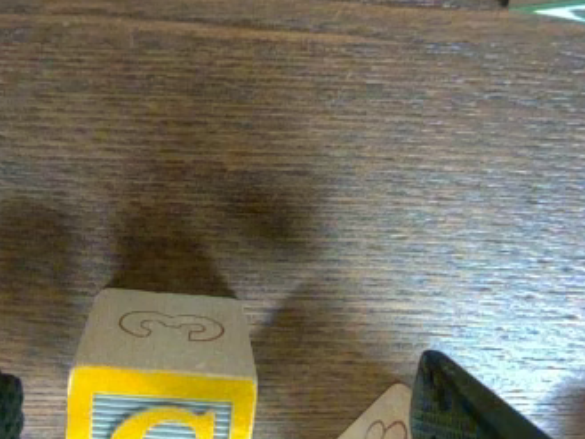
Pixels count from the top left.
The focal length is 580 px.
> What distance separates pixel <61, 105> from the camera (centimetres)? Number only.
10.3
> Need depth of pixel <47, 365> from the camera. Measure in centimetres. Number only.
11.7
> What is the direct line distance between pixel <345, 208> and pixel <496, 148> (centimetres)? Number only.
3.1
